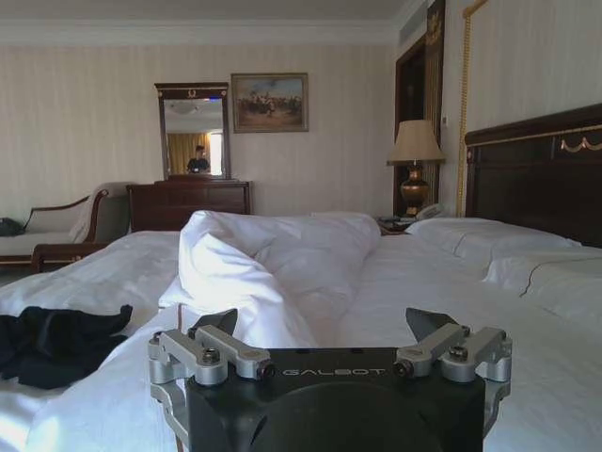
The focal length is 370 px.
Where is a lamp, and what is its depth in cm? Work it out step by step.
Location: (417, 145)
Edge pixels: (403, 198), (428, 120)
Span in the image = √((428 - 403)² + (198 - 120)²) = 82 px
True span ≈ 59.4 cm
Depth = focal length × true span / span in the image = 370 × 59.4 / 82 = 268.0 cm
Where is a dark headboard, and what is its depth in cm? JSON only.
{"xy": [533, 169], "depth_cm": 174.9}
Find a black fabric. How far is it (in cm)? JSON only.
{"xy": [51, 347], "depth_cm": 61.9}
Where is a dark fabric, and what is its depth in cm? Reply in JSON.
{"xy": [11, 228], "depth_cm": 365.7}
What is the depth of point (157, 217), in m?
3.542
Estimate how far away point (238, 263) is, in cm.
55.4
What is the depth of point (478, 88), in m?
2.299
